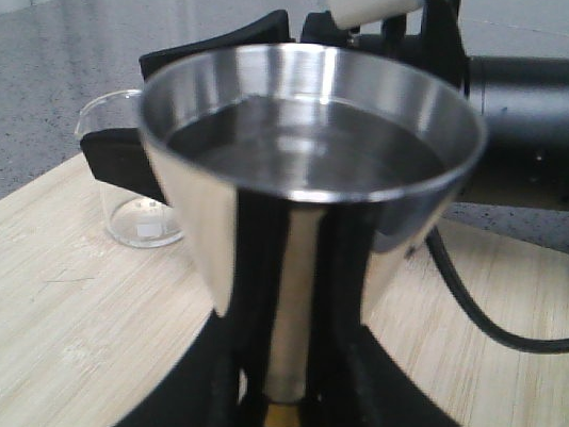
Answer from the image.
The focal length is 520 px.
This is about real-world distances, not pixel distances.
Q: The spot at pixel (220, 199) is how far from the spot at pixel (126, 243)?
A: about 204 mm
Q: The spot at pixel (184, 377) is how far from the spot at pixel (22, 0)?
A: about 671 mm
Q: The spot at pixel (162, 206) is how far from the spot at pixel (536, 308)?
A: about 184 mm
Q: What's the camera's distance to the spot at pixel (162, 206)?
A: about 277 mm
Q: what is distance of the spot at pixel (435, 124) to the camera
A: about 90 mm
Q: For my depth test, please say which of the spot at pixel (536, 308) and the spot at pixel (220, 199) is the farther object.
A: the spot at pixel (536, 308)
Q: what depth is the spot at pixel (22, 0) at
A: about 615 mm
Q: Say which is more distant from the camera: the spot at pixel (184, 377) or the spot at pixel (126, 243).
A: the spot at pixel (126, 243)
